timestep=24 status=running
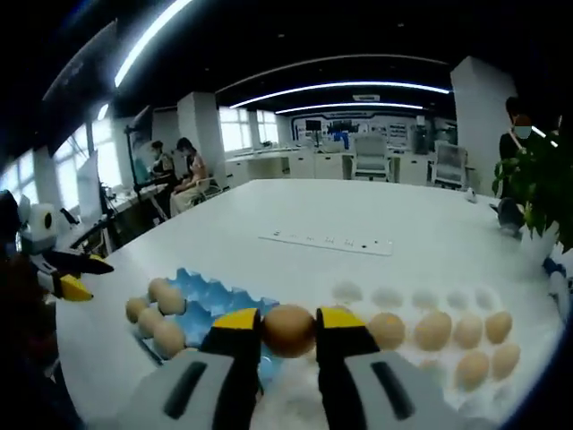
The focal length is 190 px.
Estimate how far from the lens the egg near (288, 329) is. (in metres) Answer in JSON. {"estimate_m": 0.09}
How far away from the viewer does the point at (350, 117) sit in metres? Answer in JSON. {"estimate_m": 5.53}
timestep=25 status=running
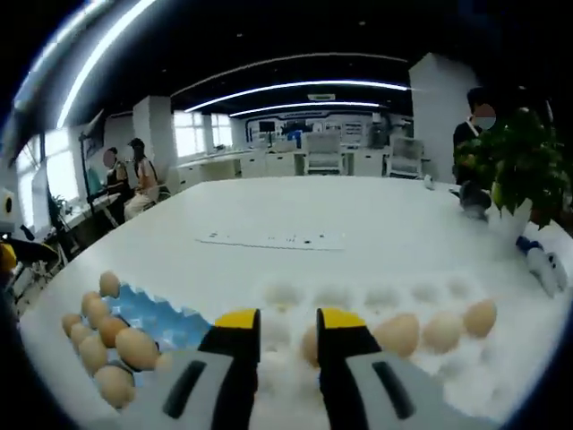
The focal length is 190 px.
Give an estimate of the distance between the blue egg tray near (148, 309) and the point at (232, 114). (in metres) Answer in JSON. {"estimate_m": 6.68}
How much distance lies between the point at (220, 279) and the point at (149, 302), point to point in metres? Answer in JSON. {"estimate_m": 0.11}
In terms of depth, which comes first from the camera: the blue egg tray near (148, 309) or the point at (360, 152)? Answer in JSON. {"estimate": "blue egg tray near (148, 309)"}
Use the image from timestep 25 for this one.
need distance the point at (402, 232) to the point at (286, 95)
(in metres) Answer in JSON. {"estimate_m": 6.17}
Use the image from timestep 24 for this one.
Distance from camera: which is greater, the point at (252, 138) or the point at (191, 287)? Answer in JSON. {"estimate": "point at (252, 138)"}
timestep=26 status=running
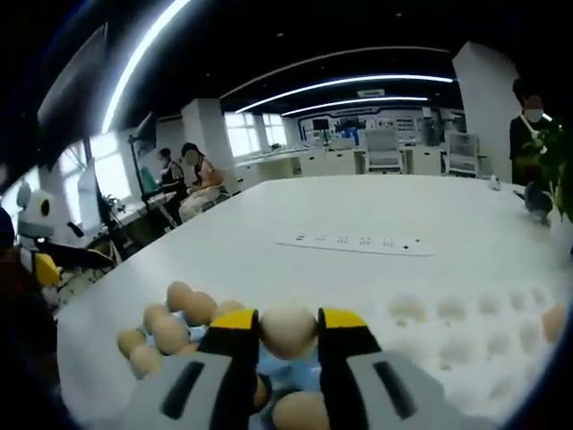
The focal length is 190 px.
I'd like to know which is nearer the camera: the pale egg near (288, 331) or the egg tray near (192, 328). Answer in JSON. {"estimate": "pale egg"}
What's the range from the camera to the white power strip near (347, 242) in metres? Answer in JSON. {"estimate_m": 0.32}
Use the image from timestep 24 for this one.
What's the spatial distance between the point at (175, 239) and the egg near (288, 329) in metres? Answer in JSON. {"estimate_m": 0.49}
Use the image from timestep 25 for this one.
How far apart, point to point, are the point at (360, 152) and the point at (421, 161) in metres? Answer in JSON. {"estimate_m": 0.86}
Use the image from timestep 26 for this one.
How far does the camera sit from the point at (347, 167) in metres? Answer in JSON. {"estimate_m": 2.26}
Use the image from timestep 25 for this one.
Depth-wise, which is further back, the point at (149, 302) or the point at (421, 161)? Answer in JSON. {"estimate": "point at (421, 161)"}
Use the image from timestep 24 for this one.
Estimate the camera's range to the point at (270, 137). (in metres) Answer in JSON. {"estimate_m": 6.18}
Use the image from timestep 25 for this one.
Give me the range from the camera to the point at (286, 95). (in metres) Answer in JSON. {"estimate_m": 4.99}
